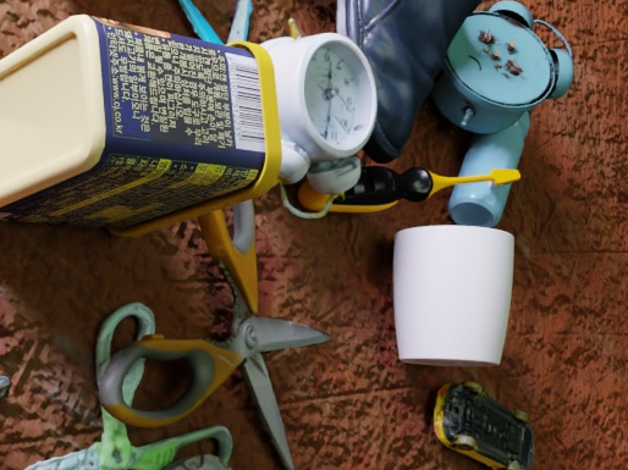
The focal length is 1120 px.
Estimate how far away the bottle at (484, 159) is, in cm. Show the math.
Endpoints: (528, 111), (488, 227)
Actual span ≈ 9.5 cm
Span in the image = √((528 − 488)² + (227 − 111)²) = 123 px
Depth = focal length × actual span / span in the image = 1120 × 9.5 / 123 = 86.5 cm
